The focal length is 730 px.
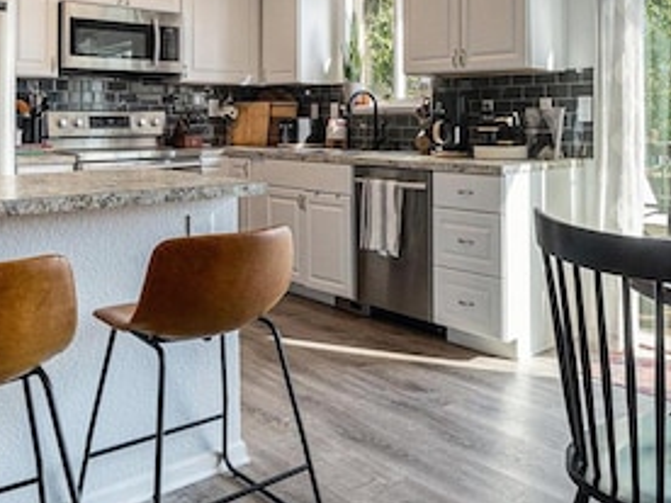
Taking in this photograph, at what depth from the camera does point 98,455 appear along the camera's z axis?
7.52 feet

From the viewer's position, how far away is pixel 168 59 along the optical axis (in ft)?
16.7

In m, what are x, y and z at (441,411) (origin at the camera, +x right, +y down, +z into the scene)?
(0.42, 0.61, 2.90)

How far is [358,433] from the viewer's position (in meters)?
2.73

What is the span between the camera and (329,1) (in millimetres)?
5219

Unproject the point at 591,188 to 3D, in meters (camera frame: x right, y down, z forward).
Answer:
(1.32, -0.32, 3.59)

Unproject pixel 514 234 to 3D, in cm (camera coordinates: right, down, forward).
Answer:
(85, -8, 339)

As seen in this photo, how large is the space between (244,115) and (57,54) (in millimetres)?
1346

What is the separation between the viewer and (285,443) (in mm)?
2716

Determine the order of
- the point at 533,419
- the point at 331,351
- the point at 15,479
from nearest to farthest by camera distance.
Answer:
the point at 15,479, the point at 533,419, the point at 331,351

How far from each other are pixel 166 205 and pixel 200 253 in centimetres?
57

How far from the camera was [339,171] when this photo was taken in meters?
4.21

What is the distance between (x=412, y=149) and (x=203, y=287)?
3.01 metres

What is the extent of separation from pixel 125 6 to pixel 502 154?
275cm

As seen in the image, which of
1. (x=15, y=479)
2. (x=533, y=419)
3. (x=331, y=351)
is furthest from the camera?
(x=331, y=351)

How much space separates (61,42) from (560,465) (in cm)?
388

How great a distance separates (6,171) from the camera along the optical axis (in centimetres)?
414

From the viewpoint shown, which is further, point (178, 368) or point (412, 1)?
point (412, 1)

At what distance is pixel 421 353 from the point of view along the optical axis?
3.60 m

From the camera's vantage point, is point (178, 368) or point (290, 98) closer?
point (178, 368)

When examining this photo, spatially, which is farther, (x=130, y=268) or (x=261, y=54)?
(x=261, y=54)

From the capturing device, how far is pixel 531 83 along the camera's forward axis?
388cm

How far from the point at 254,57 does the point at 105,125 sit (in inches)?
44.7
